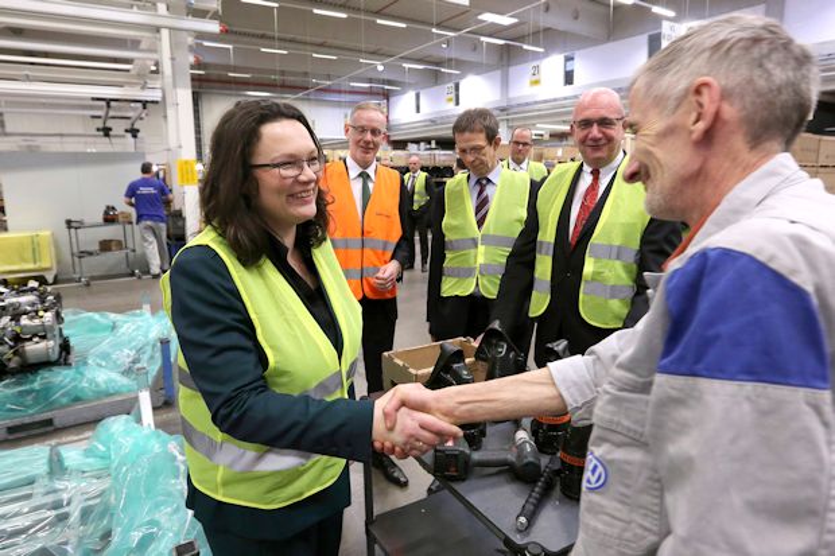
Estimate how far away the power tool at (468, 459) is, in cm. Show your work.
Opposite edges: (432, 453), (540, 456)
Physical span across the view ≈ 29.8 cm
Span in pixels = sqrt((540 - 432)^2 + (456 - 453)^2) = 108 px
Focal length ≈ 510 px
Depth = focal length * physical span / span in pixels = 510 * 29.8 / 108 = 140.7 cm
